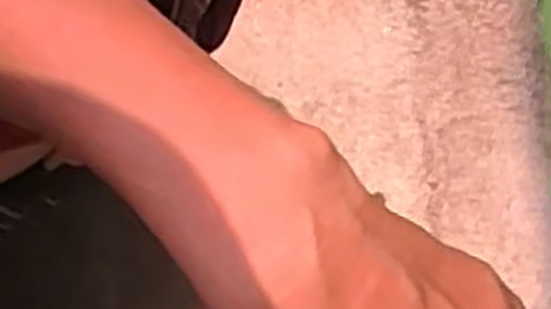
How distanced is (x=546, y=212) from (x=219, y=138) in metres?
0.400

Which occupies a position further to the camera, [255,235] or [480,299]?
[480,299]

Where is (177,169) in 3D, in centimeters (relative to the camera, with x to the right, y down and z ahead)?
(-2.4, 0.3, 24.9)

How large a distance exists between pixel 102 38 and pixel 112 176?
1.40 inches

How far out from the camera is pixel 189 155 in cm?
25.1

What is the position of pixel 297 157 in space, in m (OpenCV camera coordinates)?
(0.005, 0.001, 0.249)

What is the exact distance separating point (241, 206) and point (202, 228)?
0.011m

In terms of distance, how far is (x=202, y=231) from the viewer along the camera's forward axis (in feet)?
0.811

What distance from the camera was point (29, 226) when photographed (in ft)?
2.081

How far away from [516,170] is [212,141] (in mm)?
396

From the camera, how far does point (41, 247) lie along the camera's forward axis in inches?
25.07

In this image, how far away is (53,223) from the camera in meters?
0.635

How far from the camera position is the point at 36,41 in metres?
0.268

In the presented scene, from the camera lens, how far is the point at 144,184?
0.842 feet

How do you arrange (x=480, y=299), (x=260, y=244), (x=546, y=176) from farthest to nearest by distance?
(x=546, y=176)
(x=480, y=299)
(x=260, y=244)

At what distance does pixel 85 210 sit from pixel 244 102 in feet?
1.291

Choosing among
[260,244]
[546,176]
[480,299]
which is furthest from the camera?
[546,176]

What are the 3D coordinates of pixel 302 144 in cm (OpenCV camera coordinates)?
(0.7, -0.3, 25.2)

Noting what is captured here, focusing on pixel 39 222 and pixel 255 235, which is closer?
pixel 255 235

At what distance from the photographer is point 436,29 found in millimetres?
647

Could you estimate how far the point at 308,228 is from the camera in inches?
9.66

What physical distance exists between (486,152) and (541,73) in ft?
0.205

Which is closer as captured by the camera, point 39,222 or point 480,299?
point 480,299
